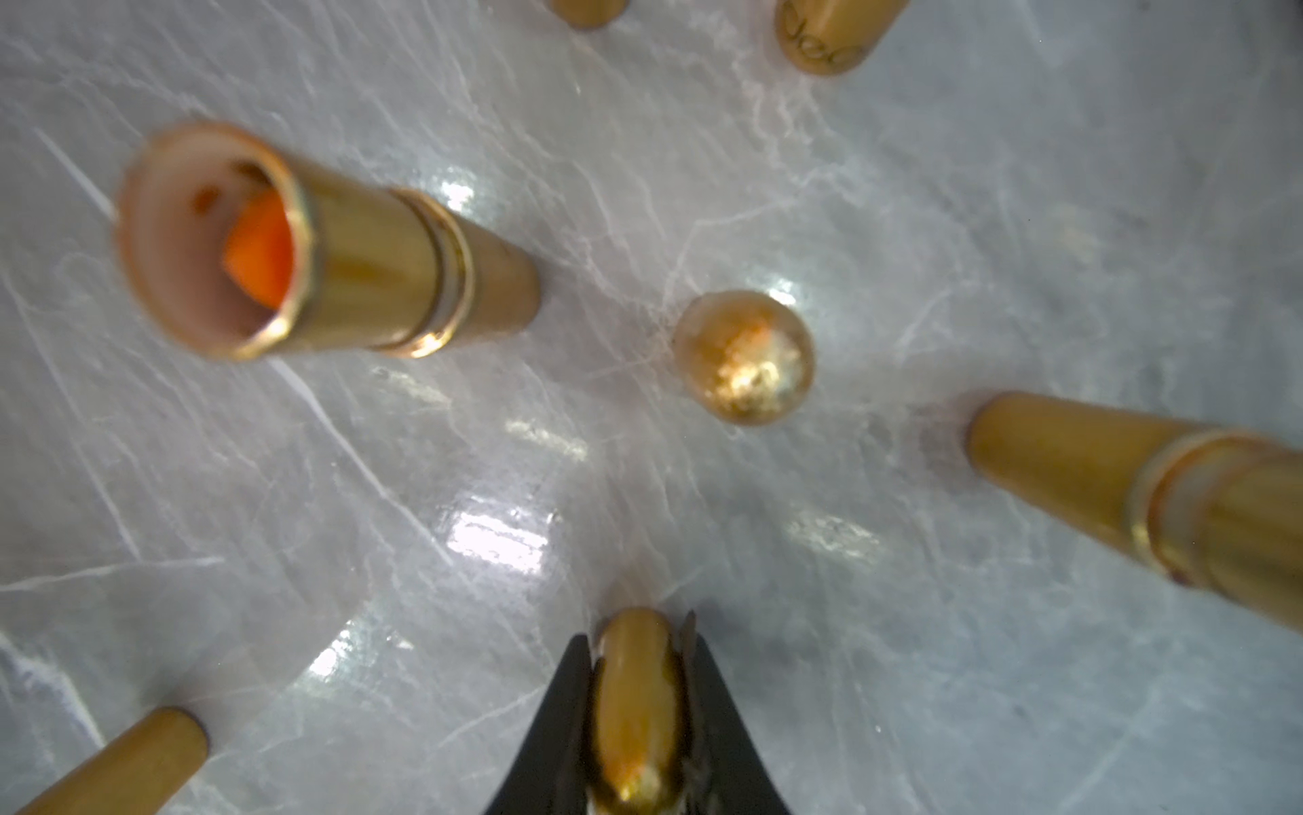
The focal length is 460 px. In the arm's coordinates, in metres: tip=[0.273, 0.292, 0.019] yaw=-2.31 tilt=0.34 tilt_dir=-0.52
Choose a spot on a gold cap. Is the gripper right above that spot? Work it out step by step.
Gold cap: at (638, 705)
Where the gripper would land: (640, 658)
Error right in the picture ~ 0.001 m
Error up in the picture ~ 0.003 m
Picture right, in the arm's axes = (cos(yaw), sin(yaw)) = (cos(-2.31), sin(-2.31)) = (-0.674, -0.739)
Picture up, in the arm's axes = (-sin(yaw), cos(yaw)) = (0.739, -0.674)
Move = error right * picture right + error up * picture up = 0.001 * (-0.674, -0.739) + 0.003 * (0.739, -0.674) = (0.002, -0.003) m
Goal = tip + move = (0.273, 0.292) + (0.002, -0.003) = (0.275, 0.289) m
Distance to move = sqrt(0.002**2 + (-0.003)**2) = 0.004 m
Lined up (within 0.02 m)? 0.004 < 0.02, so yes
